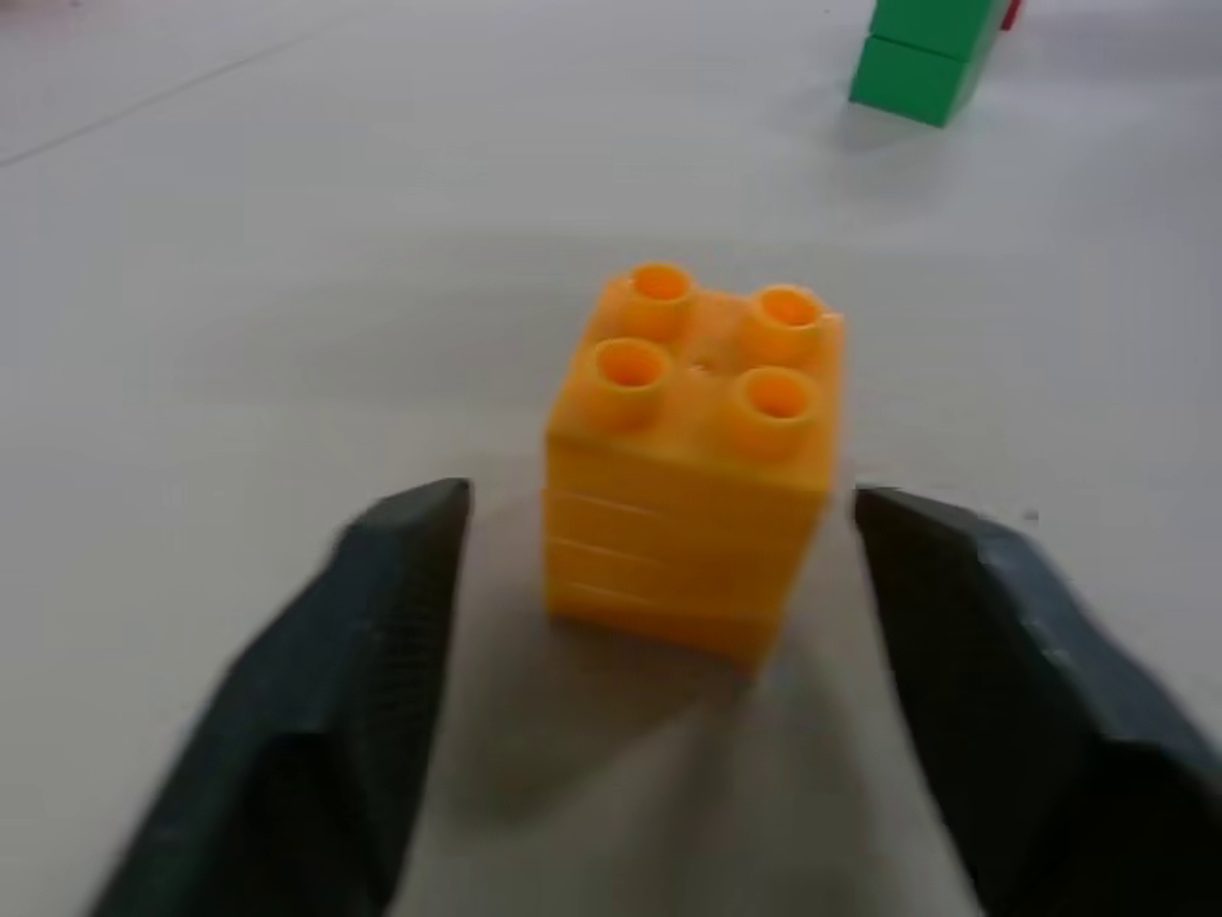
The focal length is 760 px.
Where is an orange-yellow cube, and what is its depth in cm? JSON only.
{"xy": [697, 405], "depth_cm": 8.8}
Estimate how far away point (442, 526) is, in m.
0.088
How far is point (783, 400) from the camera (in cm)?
8.7
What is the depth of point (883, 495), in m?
0.099
